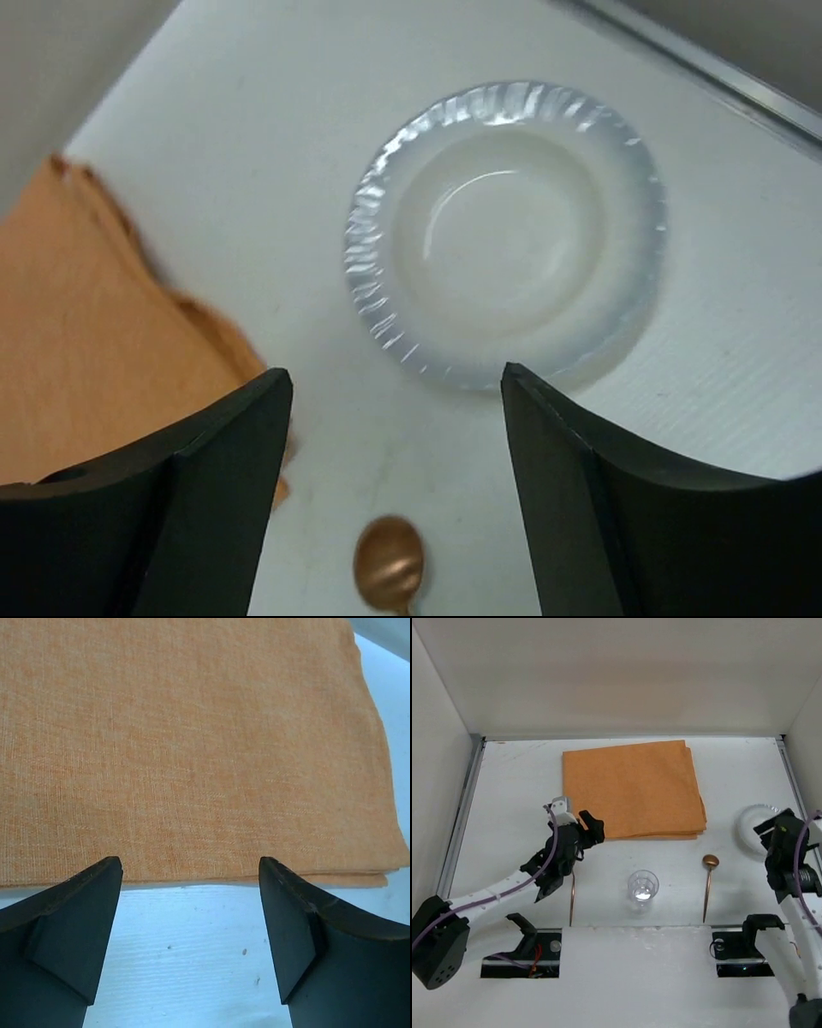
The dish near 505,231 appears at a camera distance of 31.8 centimetres.
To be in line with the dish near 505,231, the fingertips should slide 6.3 centimetres to the right.
